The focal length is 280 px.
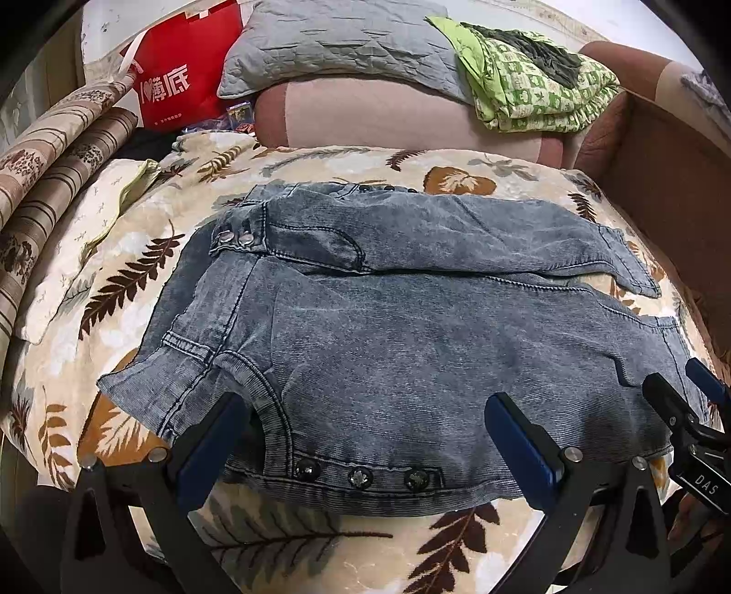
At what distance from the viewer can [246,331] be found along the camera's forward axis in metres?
0.178

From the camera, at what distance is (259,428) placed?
0.464ft

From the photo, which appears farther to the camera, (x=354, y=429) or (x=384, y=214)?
(x=384, y=214)

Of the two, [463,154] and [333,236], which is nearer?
[333,236]

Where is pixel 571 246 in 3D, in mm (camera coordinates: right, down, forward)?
(224, -73, 235)

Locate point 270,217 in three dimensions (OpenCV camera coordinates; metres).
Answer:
(-0.089, -0.092, 0.244)

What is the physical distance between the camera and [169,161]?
469 mm

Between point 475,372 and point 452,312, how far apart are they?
0.182 feet

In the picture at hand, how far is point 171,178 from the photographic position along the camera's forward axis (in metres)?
0.429

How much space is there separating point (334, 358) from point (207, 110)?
690 mm

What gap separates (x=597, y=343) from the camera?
0.583 feet

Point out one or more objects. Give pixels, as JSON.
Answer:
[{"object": "pale patterned pillow", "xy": [77, 238]}]

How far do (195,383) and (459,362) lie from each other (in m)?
0.182

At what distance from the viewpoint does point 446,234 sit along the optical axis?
0.236 metres

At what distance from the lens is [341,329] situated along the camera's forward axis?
188 mm

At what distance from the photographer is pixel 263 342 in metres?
0.171

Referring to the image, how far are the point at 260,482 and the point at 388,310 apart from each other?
153 mm

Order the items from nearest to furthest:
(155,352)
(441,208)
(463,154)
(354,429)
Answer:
(354,429), (155,352), (441,208), (463,154)
